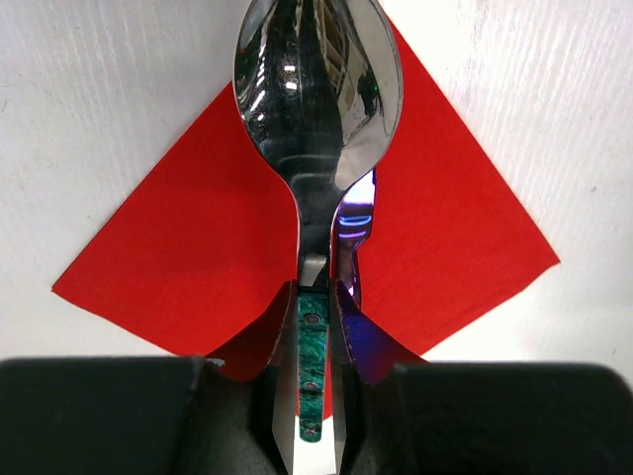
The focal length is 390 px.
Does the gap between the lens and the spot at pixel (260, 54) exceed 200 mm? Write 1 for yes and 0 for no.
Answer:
0
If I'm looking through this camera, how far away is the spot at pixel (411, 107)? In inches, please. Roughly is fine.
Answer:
approx. 7 in
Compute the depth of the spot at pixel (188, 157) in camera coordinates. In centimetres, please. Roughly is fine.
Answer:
approx. 17 cm
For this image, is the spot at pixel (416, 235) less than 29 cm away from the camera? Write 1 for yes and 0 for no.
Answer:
1
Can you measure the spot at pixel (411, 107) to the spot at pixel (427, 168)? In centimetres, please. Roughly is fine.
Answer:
approx. 3 cm
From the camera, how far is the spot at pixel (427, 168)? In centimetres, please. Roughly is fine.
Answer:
approx. 18 cm
